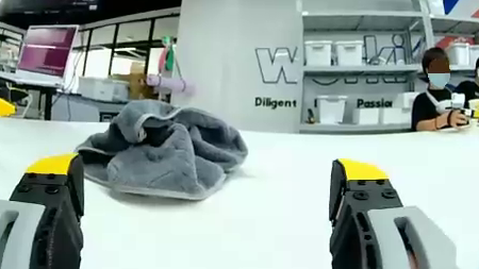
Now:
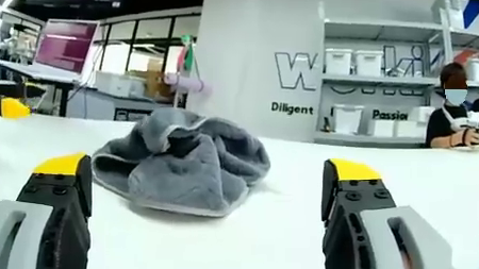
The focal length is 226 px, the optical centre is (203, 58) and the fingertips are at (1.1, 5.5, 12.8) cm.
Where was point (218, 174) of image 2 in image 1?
[191, 159]
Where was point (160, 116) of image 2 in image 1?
[134, 107]
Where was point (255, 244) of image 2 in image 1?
[232, 223]
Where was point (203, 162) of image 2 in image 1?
[177, 148]
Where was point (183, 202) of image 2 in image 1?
[157, 185]
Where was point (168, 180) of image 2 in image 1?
[144, 167]
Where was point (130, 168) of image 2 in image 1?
[109, 158]
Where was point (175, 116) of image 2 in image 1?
[148, 106]
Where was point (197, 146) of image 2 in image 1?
[171, 134]
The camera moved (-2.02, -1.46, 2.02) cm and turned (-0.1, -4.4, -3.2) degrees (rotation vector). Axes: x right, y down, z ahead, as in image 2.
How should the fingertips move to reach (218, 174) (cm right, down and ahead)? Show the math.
Match in image 1: (191, 159)
Lens distortion: too large to triangulate
Estimated depth: about 26.2 cm
Right of the camera: about 1.9 cm
Down from the camera: about 14.9 cm
Offset = (right, down, depth) - fingertips = (1.9, 14.9, 26.2) - (1.1, 5.5, 12.8) = (0.8, 9.4, 13.4) cm
Between the fingers? no
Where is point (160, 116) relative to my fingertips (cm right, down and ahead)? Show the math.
Match in image 1: (134, 107)
Lens distortion: small
Corrected for the turn = (134, 107) rotated by (0.1, 4.4, 3.2) degrees = (150, 102)
Parallax in y = 102 - 116 = -14 px
Pixels from centre = 102 - 58 = 44 px
Depth = (focal length * move down - pixels from centre * move ahead) / parallax = (226 * (-1.46) - 44 * 2.02) / (-14) = (-329.96 - 88.88) / (-14) = -418.84 / (-14) = 29.9 cm
Right of the camera: about -5.9 cm
Down from the camera: about 7.9 cm
Offset = (right, down, depth) - fingertips = (-5.9, 7.9, 29.9) - (1.1, 5.5, 12.8) = (-7.0, 2.4, 17.1) cm
Between the fingers? no
